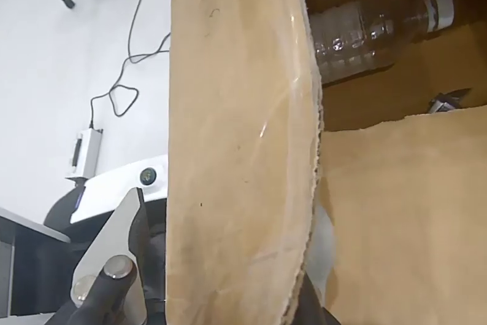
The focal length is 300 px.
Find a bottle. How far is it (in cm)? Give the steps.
Location: (356, 36)
Endpoints: (377, 4), (393, 62)
Apparent span = √((393 - 377)² + (62 - 4)²) = 60 px
Physical span ≈ 5.5 cm
Distance = focal length · physical span / apparent span = 300 · 5.5 / 60 = 27.5 cm
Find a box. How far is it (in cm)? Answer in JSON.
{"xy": [471, 220], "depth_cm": 11.0}
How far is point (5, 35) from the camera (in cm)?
209.1
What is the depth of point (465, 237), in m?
0.109
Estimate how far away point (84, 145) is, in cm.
126.1
